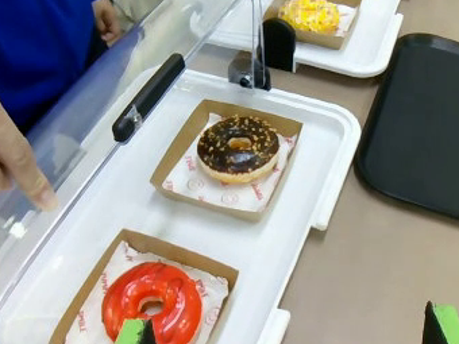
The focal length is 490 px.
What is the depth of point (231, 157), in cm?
54.1
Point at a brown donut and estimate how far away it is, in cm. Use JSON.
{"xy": [239, 147], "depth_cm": 55.0}
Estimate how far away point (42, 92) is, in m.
0.572
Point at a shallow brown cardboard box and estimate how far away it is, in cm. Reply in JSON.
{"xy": [286, 127], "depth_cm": 58.0}
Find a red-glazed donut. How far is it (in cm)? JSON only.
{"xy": [151, 282], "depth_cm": 43.4}
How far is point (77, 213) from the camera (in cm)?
52.8
